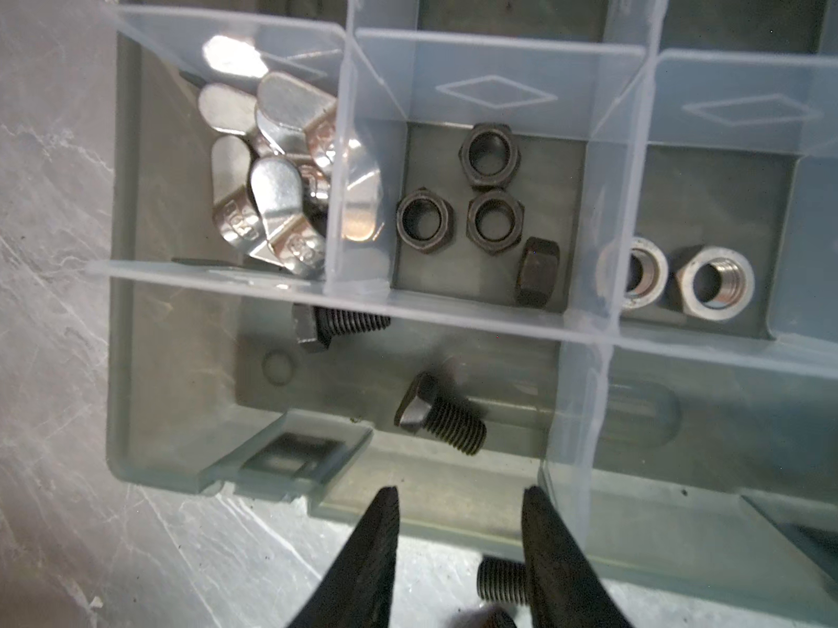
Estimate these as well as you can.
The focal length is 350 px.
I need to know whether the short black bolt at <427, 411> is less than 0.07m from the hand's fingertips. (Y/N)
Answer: Y.
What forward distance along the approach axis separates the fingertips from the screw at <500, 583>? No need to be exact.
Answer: 2cm.
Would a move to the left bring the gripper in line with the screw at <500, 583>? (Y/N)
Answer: N.
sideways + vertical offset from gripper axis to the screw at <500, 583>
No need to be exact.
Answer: 2cm right, 7cm down.
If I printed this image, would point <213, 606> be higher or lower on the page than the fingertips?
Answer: Lower.
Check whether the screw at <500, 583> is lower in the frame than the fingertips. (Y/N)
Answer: Y.
